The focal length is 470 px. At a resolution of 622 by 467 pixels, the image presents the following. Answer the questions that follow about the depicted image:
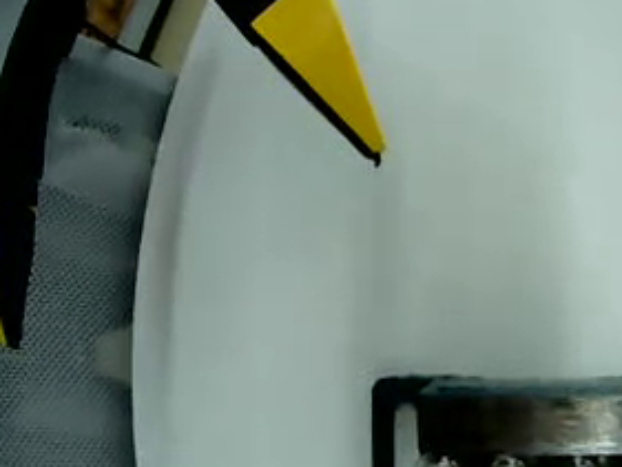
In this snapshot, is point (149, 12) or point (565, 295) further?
point (149, 12)

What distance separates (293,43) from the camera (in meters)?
0.114

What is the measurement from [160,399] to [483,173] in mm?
208

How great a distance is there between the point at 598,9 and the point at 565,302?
15.6cm

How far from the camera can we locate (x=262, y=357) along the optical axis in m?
0.223

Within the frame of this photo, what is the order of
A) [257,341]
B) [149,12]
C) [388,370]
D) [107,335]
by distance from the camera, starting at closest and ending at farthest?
[388,370] < [257,341] < [107,335] < [149,12]

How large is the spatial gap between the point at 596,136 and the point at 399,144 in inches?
3.59

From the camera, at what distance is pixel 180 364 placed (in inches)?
9.68

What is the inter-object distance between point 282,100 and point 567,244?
169 mm

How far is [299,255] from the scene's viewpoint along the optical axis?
0.226 metres

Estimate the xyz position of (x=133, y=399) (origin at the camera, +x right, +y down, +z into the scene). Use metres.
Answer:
(-0.113, 0.091, 0.258)

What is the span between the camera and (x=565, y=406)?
0.121 m

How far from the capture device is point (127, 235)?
0.984 feet

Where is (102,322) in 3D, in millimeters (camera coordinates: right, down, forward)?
(-141, 51, 284)

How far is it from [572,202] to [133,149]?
26.9cm

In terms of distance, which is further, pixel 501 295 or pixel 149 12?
pixel 149 12

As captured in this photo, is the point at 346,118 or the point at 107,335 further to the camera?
the point at 107,335

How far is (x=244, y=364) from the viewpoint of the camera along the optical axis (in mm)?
226

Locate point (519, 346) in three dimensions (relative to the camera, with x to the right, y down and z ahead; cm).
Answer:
(8.2, 4.5, 17.0)

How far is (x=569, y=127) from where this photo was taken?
0.183 meters

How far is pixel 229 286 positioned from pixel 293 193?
57 mm

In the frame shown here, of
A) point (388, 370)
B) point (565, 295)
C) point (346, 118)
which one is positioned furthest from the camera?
point (388, 370)

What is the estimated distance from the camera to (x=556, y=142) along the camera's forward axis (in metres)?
0.184
